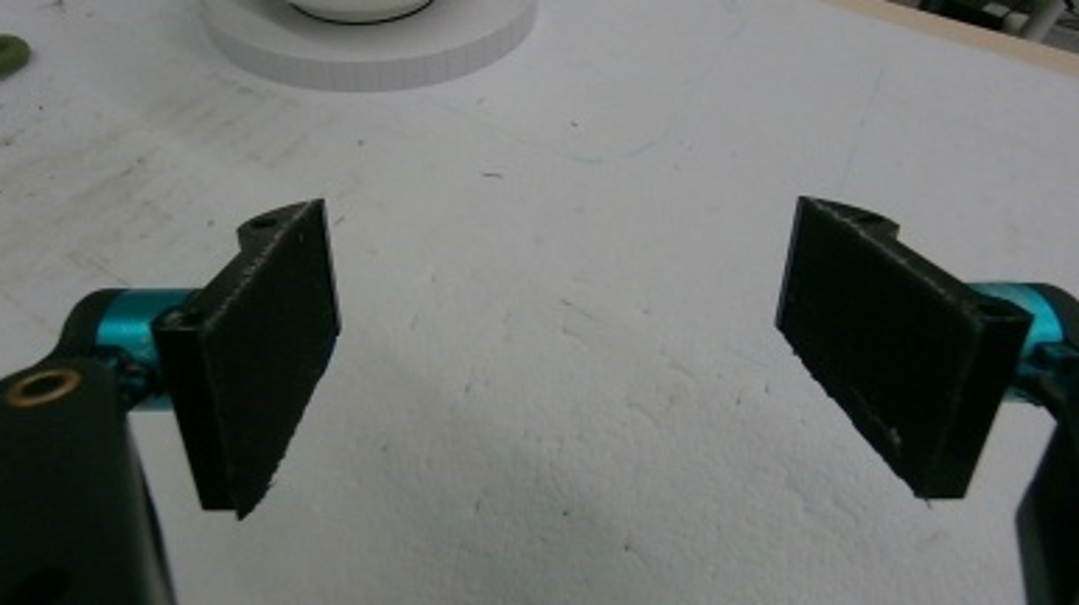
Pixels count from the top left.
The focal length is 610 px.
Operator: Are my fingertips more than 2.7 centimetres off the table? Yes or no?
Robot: yes
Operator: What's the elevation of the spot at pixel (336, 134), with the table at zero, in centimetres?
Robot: 0.0
